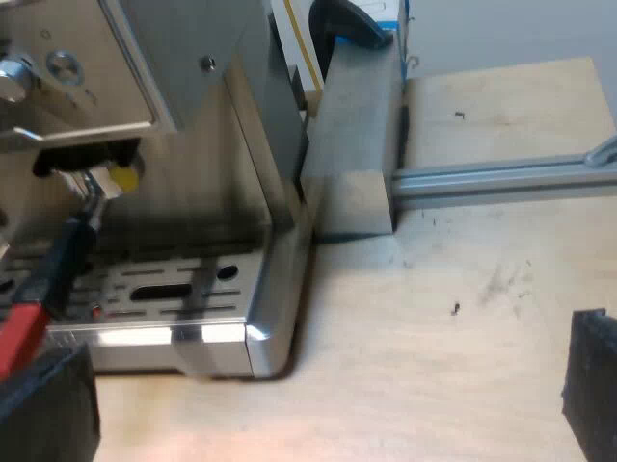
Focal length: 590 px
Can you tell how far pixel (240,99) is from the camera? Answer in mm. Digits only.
456
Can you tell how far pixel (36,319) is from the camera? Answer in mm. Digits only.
367
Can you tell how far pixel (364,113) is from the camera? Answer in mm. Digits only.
593
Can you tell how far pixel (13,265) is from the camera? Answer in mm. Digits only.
573
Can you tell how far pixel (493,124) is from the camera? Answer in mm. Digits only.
669
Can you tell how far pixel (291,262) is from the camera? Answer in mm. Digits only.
498
